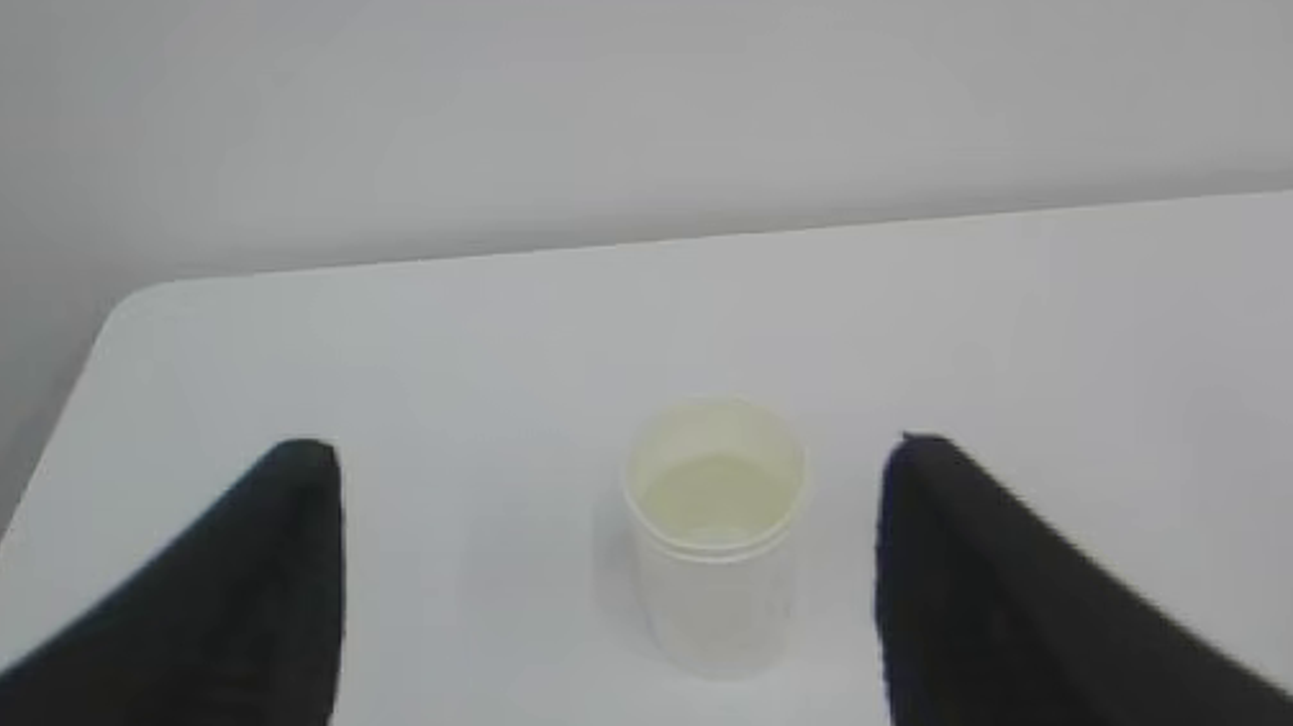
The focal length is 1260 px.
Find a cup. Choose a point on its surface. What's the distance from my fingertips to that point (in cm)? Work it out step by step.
Where the fingertips would meet: pixel (614, 572), depth ≈ 12.0 cm
Cup: pixel (714, 470), depth ≈ 48.6 cm
Forward = object depth − fingertip depth = 48.6 − 12.0 = 36.6 cm
Right of the fingertips ≈ 4.7 cm
Down from the fingertips ≈ 6.9 cm
Straight-line distance = √(forward² + right² + down²) = √(36.6² + 4.7² + 6.9²) = 37.5 cm
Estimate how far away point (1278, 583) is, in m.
0.481
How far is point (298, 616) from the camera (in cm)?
10.4
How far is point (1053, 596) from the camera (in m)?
0.088
